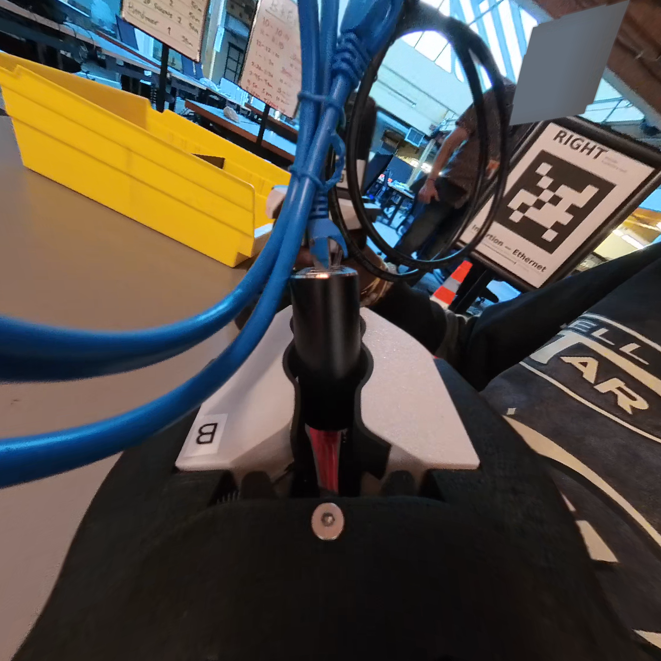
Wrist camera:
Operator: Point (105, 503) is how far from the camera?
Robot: Approx. 2.2 in
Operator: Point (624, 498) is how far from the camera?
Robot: Approx. 5.8 in
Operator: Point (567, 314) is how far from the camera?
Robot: Approx. 10.9 in
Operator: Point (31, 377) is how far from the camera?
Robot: Approx. 1.5 in
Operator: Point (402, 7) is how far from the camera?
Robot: Approx. 3.1 in
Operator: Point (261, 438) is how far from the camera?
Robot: Approx. 2.7 in
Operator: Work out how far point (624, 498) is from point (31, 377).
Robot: Approx. 9.5 in
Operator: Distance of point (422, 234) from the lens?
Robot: Approx. 94.6 in
